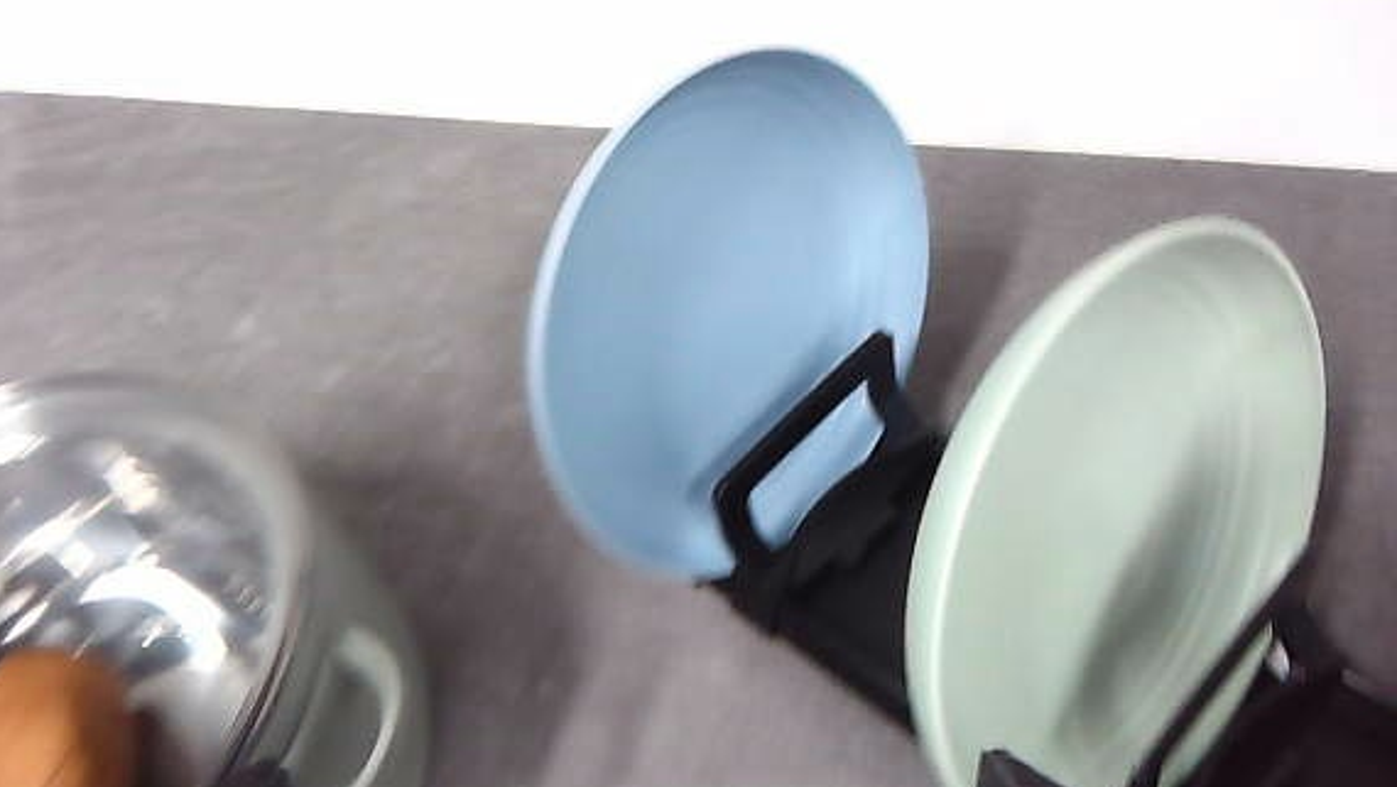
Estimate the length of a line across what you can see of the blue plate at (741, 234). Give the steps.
Real size ≈ 19.4 cm
Edges: (555, 482), (883, 108)
Size in pixels = sqrt((883 - 555)^2 + (482 - 108)^2) = 497 px
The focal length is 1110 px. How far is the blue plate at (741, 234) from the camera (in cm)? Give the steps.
Distance = focal length * real size / size in pixels = 1110 * 19.4 / 497 = 43.3 cm
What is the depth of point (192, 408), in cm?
41.0
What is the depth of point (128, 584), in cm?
47.8
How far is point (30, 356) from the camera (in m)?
0.682
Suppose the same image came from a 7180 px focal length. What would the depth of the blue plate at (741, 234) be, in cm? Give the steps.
Distance = focal length * real size / size in pixels = 7180 * 19.4 / 497 = 280.3 cm
